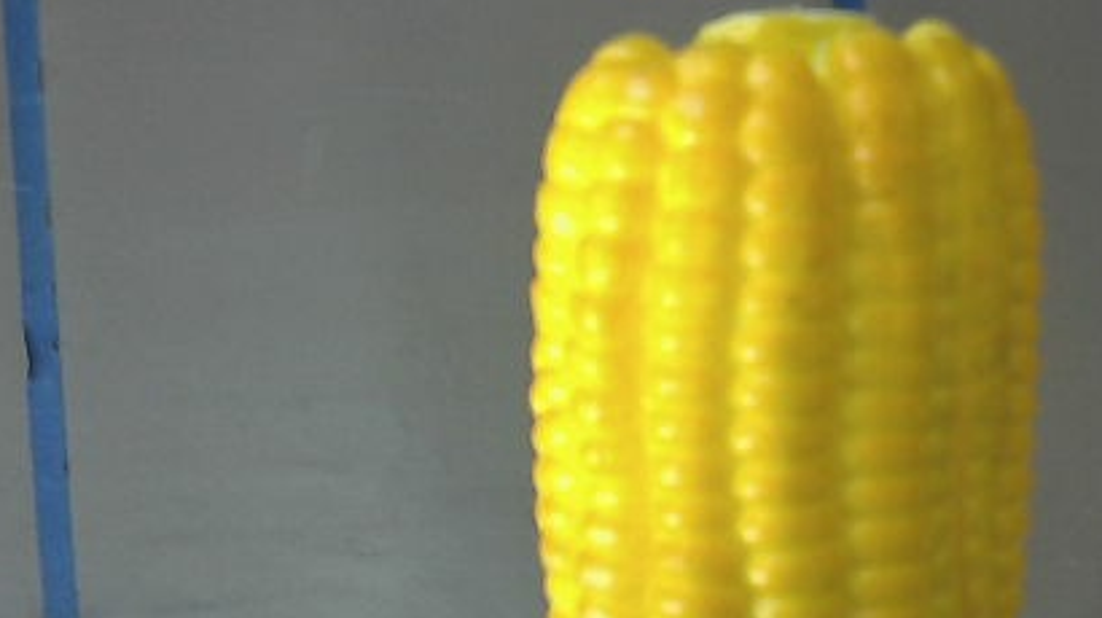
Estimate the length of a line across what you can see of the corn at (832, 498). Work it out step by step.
True size ≈ 4.8 cm
Edge pixels: (538, 498), (1028, 498)
Size in the image = 1028 − 538 = 490 px
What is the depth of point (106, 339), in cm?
36.6
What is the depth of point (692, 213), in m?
0.10
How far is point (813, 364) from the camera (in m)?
0.11
